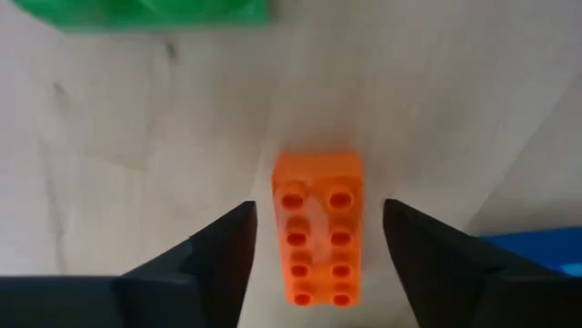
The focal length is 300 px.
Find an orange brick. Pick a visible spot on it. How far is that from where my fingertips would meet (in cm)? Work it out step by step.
Where the fingertips would meet: at (320, 218), depth ≈ 11.0 cm
Orange brick: at (317, 239), depth ≈ 10.9 cm
Forward = object depth − fingertip depth = 10.9 − 11.0 = -0.1 cm
Right of the fingertips ≈ -0.1 cm
Down from the fingertips ≈ 0.8 cm
Distance = √(forward² + right² + down²) = √((-0.1)² + (-0.1)² + 0.8²) = 0.8 cm
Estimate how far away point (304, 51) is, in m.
0.098
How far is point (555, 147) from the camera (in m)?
0.105
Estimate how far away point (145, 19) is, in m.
0.081
